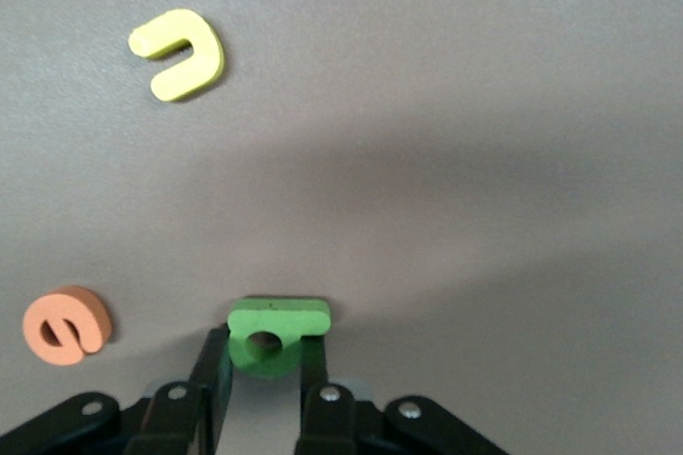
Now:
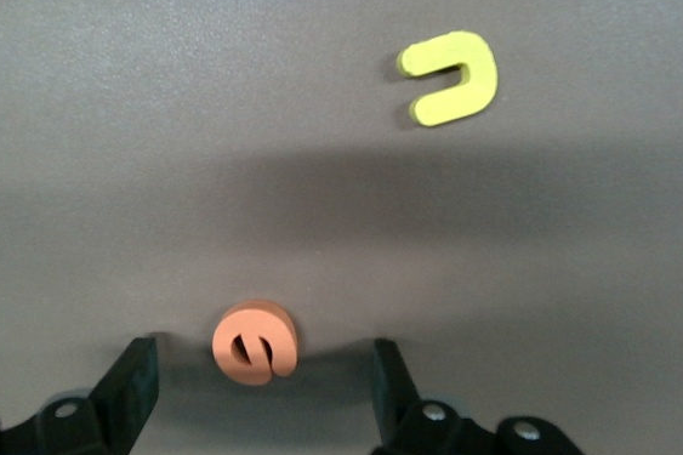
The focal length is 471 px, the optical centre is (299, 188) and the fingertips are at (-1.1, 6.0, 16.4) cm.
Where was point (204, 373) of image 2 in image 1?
[20, 358]
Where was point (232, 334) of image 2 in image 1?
[39, 320]
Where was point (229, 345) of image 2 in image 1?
[38, 330]
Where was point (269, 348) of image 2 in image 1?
[75, 329]
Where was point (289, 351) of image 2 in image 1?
[93, 329]
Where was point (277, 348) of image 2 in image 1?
[82, 328]
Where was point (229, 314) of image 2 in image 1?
[34, 302]
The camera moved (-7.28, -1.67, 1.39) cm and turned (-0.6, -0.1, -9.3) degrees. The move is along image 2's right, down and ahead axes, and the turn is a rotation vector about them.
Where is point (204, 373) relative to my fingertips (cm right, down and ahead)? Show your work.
Same point in image 1: (20, 358)
Lens distortion: small
With the camera's turn undone = (20, 358) rotated by (0.6, 0.1, 9.3) degrees = (-1, 305)
Shift in x = -1 - 204 = -205 px
Pixels from centre = -1 - 299 = -300 px
Depth = (focal length · move right - pixels from centre · move ahead) / shift = (471 · (-7.28) - (-300) · 1.39) / (-205) = (-3428.88 - (-417)) / (-205) = -3011.88 / (-205) = 14.7 cm
Right of the camera = (x - centre x) · depth / focal length = (204 - 299) · 14.7 / 471 = -3.0 cm
Down from the camera = (y - centre y) · depth / focal length = (373 - 188) · 14.7 / 471 = 5.8 cm
From the fingertips = (right, down, depth) - fingertips = (-3.0, 5.8, 14.7) - (-1.1, 6.0, 16.4) = (-1.9, -0.2, -1.7) cm
Would the fingertips close on that exact spot? yes
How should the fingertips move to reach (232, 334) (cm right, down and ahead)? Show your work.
Same point in image 1: (39, 320)
Lens distortion: small
With the camera's turn undone = (39, 320) rotated by (0.6, 0.1, 9.3) degrees = (23, 271)
Shift in x = 23 - 232 = -209 px
Pixels from centre = 23 - 299 = -276 px
Depth = (focal length · move right - pixels from centre · move ahead) / shift = (471 · (-7.28) - (-276) · 1.39) / (-209) = (-3428.88 - (-383.64)) / (-209) = -3045.24 / (-209) = 14.6 cm
Right of the camera = (x - centre x) · depth / focal length = (232 - 299) · 14.6 / 471 = -2.1 cm
Down from the camera = (y - centre y) · depth / focal length = (334 - 188) · 14.6 / 471 = 4.5 cm
From the fingertips = (right, down, depth) - fingertips = (-2.1, 4.5, 14.6) - (-1.1, 6.0, 16.4) = (-1.0, -1.5, -1.8) cm
Would the fingertips close on that exact spot? maybe
